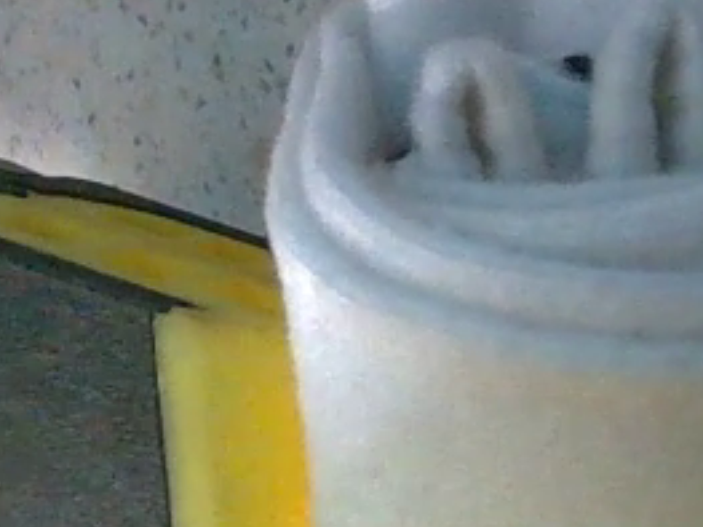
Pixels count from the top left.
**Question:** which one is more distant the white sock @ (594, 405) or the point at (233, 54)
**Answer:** the point at (233, 54)

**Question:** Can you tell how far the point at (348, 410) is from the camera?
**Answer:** ~7.0cm

